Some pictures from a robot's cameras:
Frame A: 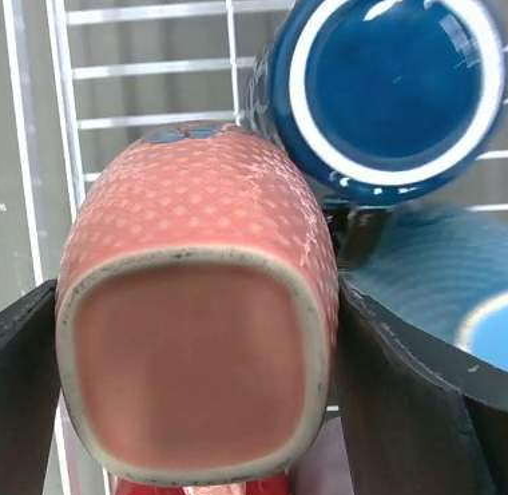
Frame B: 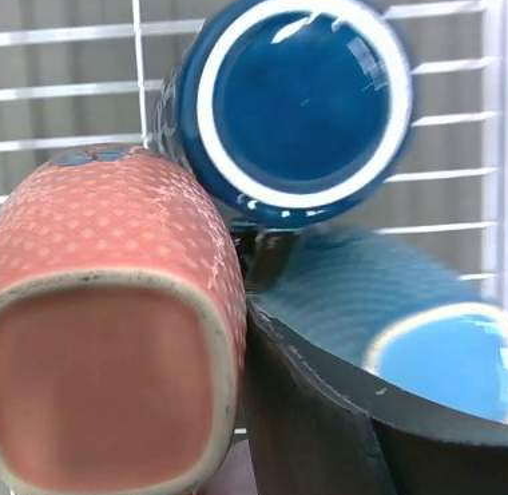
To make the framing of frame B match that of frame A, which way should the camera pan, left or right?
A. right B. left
B

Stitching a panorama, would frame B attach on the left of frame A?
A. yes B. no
B

